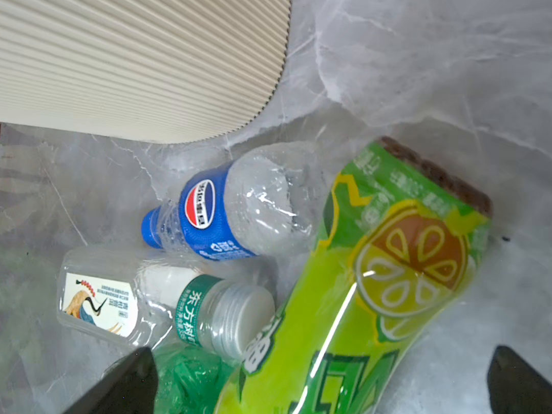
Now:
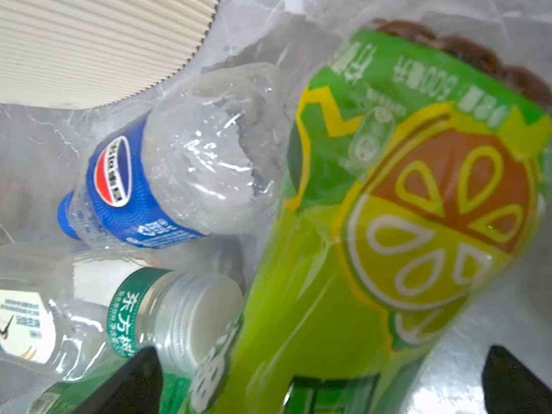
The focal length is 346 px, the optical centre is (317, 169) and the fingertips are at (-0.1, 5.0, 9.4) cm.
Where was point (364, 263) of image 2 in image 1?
[364, 284]
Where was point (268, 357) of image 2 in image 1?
[301, 336]
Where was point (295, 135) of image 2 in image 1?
[330, 200]
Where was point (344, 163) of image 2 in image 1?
[358, 222]
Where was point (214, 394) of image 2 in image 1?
[262, 361]
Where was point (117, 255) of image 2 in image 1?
[185, 262]
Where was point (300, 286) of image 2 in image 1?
[325, 293]
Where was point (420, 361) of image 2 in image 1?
[397, 352]
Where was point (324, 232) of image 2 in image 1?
[342, 263]
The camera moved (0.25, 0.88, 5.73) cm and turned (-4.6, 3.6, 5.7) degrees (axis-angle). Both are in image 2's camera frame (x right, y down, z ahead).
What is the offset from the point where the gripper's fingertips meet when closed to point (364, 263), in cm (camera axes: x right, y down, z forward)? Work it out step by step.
Same point in image 1: (364, 284)
Lens distortion: small, but non-square pixels can throw off triangulation
Depth by eye ≈ 7.4 cm
Right of the camera = (x - centre x) × depth / focal length = (364 - 317) × 7.4 / 346 = 1.0 cm
Down from the camera = (y - centre y) × depth / focal length = (263 - 169) × 7.4 / 346 = 2.0 cm
From the fingertips = (right, down, depth) - fingertips = (1.0, 2.0, 7.4) - (-0.1, 5.0, 9.4) = (1.1, -3.0, -2.0) cm
If I closed now, would that point be between the fingertips? no
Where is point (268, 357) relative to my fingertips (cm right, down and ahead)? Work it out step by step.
Same point in image 1: (301, 336)
Lens distortion: small, but non-square pixels can throw off triangulation
Depth by eye ≈ 8.5 cm
Right of the camera ≈ -1.2 cm
Down from the camera ≈ 4.3 cm
From the fingertips = (right, down, depth) - fingertips = (-1.2, 4.3, 8.5) - (-0.1, 5.0, 9.4) = (-1.1, -0.7, -0.9) cm
If I closed now, would that point be between the fingertips? maybe
